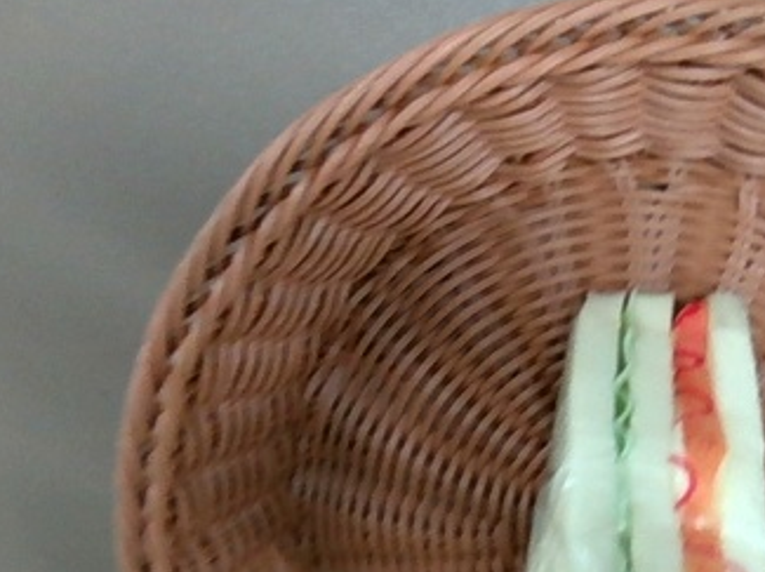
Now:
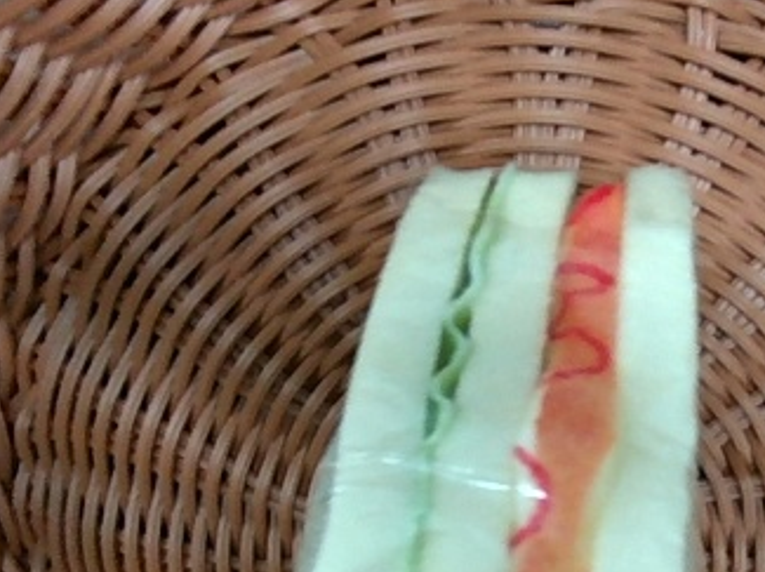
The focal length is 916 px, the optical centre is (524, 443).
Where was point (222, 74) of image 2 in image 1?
[443, 230]
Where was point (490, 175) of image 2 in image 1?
[622, 298]
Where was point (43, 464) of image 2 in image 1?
[313, 472]
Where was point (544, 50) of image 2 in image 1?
[647, 218]
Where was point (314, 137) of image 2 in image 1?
[500, 270]
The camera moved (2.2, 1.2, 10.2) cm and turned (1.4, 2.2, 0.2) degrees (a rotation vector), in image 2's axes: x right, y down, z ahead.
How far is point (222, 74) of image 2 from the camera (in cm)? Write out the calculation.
In image 1: (443, 230)
Lens distortion: small
Corrected for the turn = (443, 230) rotated by (-1.4, -2.2, -0.2) degrees = (407, 253)
Shift in x = 407 − 222 = 185 px
Pixels from centre = 407 − 524 = -117 px
Depth = (focal length × move right − pixels from centre × move ahead) / shift = (916 × 2.2 − (-117) × 10.2) / 185 = (2015.2 − (-1193.4)) / 185 = 3208.6 / 185 = 17.3 cm
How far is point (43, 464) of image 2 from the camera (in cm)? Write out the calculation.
In image 1: (313, 472)
Lens distortion: small
Corrected for the turn = (313, 472) rotated by (-1.4, -2.2, -0.2) degrees = (276, 496)
Shift in x = 276 − 43 = 233 px
Pixels from centre = 276 − 524 = -248 px
Depth = (focal length × move right − pixels from centre × move ahead) / shift = (916 × 2.2 − (-248) × 10.2) / 233 = (2015.2 − (-2529.6)) / 233 = 4544.8 / 233 = 19.5 cm
